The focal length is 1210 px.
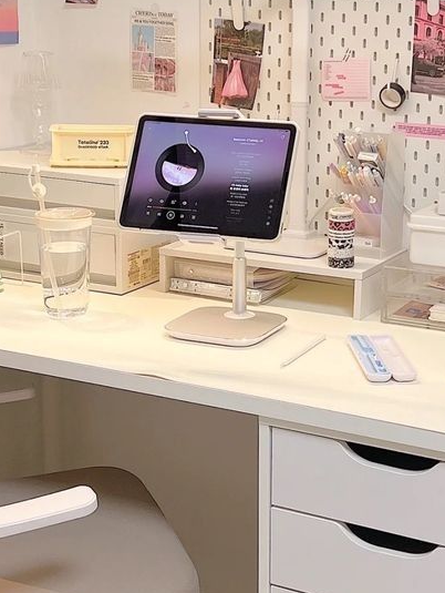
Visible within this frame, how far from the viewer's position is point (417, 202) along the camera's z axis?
2367 millimetres

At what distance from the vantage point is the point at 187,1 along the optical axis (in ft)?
8.30

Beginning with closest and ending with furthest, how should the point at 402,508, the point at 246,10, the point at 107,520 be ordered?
the point at 402,508 < the point at 107,520 < the point at 246,10

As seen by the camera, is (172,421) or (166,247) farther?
(172,421)

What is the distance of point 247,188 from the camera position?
2025mm

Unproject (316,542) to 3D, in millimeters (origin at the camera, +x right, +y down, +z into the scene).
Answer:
(138, 360, 1787)

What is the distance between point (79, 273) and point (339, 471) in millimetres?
674

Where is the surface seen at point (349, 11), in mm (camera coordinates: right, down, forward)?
(249, -558, 2343)

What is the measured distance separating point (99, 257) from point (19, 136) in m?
0.53

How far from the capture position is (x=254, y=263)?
2.25m

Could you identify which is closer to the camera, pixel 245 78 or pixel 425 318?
pixel 425 318

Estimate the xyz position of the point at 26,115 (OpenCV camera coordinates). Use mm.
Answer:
(-445, -409, 2730)

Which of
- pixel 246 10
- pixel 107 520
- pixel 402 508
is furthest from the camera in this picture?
pixel 246 10

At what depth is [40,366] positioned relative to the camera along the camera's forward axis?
196cm

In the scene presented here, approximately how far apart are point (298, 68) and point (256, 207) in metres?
0.46

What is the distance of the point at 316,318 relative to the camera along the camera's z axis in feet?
7.15

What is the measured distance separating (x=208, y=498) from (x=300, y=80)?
3.16 ft

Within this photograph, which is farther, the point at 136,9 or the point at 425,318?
the point at 136,9

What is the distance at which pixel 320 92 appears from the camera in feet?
7.91

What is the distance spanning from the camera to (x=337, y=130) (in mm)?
2416

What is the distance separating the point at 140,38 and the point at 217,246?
60cm

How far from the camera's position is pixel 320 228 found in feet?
7.96
